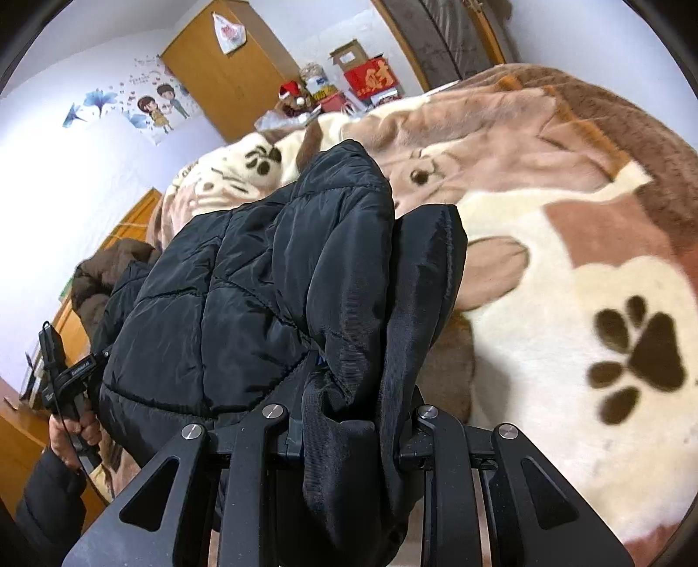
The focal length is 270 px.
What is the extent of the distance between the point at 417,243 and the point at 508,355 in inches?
6.88

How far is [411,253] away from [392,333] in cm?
3.2

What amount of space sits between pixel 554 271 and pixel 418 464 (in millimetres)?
250

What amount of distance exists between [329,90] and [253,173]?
192.5 centimetres

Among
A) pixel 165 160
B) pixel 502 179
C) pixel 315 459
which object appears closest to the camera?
pixel 315 459

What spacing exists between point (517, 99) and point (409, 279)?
0.575m

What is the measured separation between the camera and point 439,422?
0.075m

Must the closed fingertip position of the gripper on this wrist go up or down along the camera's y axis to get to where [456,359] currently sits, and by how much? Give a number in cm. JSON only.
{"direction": "down", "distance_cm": 2.2}

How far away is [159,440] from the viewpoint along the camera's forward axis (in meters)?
0.118

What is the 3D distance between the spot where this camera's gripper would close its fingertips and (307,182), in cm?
10.6

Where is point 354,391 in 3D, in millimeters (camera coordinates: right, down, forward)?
(2, 32, 84)

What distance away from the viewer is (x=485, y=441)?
0.216 feet

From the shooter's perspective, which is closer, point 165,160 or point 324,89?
point 165,160

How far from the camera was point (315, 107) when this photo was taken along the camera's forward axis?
5.838 ft

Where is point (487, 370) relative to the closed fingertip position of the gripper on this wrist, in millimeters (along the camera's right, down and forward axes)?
(125, 33, 80)

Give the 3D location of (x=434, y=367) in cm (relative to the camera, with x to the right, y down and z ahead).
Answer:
(7.6, 6.4, 21.8)

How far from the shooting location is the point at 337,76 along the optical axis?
1.860 m

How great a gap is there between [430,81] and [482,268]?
8.911 feet

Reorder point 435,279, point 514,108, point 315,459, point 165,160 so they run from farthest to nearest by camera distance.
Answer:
1. point 165,160
2. point 514,108
3. point 435,279
4. point 315,459

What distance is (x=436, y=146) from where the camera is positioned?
470 millimetres

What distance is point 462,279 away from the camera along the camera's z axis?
275mm

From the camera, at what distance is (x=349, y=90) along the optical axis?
1.938 metres

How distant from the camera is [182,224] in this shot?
60.6 cm

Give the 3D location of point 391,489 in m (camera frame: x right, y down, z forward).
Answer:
(0.014, 0.061, 0.067)

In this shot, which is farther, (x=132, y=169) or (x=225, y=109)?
(x=225, y=109)

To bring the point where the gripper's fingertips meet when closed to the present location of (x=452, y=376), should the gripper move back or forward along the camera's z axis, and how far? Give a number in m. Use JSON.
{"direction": "forward", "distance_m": 0.083}

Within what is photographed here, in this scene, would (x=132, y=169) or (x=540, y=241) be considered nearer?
(x=540, y=241)
